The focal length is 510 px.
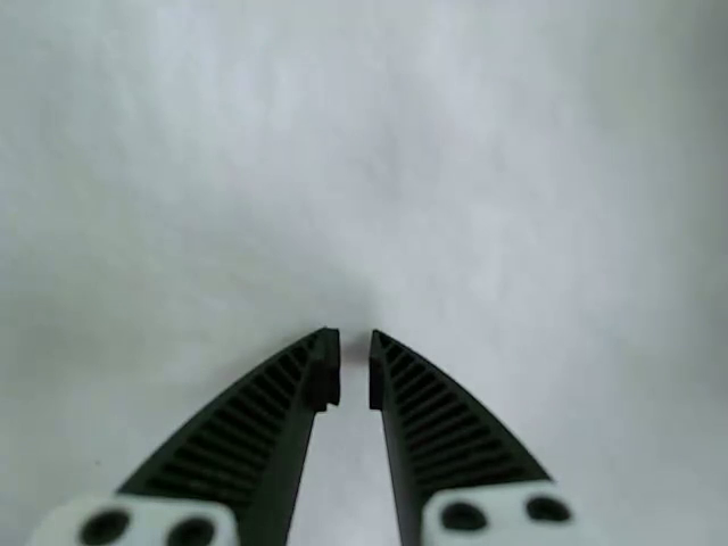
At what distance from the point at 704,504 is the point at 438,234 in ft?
0.33

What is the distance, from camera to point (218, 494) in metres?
0.08

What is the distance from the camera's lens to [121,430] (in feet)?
0.44

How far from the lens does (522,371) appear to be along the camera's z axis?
0.13 metres

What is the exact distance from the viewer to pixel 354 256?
0.12 meters

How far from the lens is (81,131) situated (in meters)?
0.12

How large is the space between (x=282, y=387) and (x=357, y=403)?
2.9 cm

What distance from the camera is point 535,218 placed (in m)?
0.12

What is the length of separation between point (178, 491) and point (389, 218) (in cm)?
7.0

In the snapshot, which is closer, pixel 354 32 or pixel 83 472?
pixel 354 32

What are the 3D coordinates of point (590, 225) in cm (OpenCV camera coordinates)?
(5.2, -1.1, 11.8)

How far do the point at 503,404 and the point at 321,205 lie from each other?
6.7 centimetres

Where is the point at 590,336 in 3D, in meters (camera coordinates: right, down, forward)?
(0.055, 0.015, 0.124)

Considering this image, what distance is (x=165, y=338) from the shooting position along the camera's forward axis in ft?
0.42

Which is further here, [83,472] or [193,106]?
[83,472]

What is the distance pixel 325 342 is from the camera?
11.8 centimetres

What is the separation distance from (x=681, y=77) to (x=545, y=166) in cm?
3.3

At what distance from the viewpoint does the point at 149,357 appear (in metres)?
0.13

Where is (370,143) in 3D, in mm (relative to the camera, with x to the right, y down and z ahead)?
(1, -29, 116)

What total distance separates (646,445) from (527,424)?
0.100 feet
